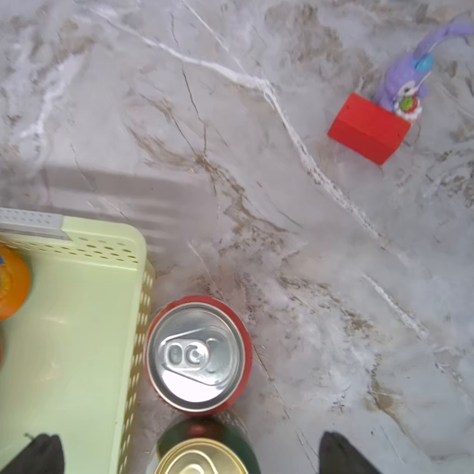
Input: Which side edge, left or right, could the pale green basket at <65, 385> reach only after the longer sideways trip?
Output: right
Input: To move the pale green basket at <65, 385> toward the frame edge it is already nearest, should the wrist yaw left or right?
Output: right
